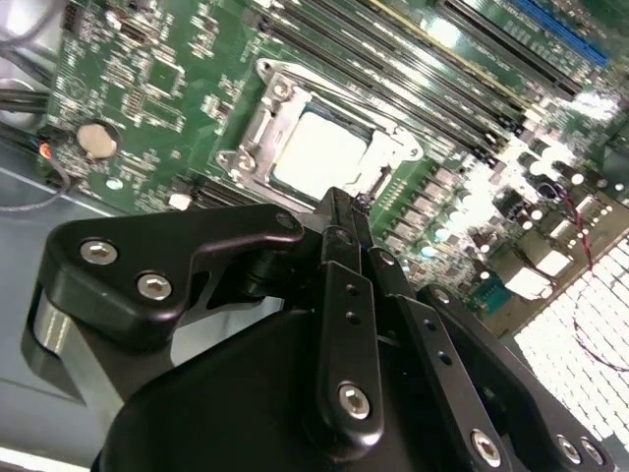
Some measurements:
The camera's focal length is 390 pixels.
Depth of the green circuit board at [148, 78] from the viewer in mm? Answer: Close to 203 millimetres.
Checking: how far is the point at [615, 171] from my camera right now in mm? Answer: Depth: 226 millimetres.
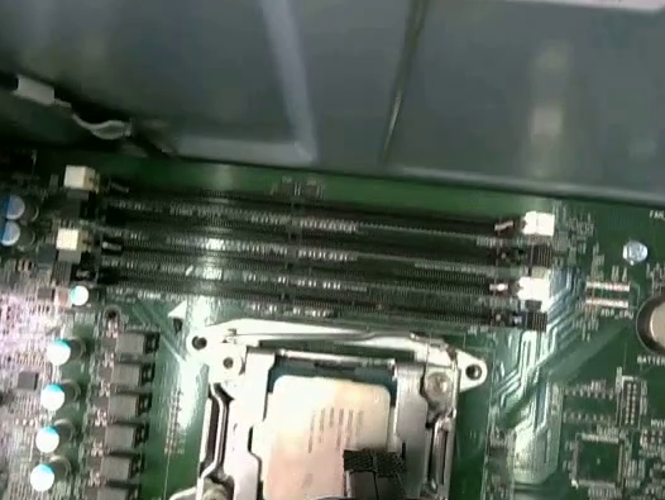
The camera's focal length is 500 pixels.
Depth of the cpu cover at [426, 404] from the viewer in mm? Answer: Close to 160 millimetres.
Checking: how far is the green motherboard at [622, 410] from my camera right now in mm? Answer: Depth: 165 millimetres.
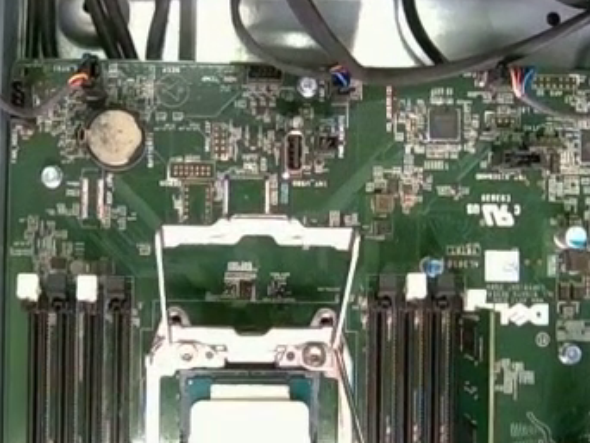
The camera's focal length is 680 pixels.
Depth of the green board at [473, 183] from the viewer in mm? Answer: Close to 263 millimetres.
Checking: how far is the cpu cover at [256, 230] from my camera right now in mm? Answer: Depth: 250 millimetres.
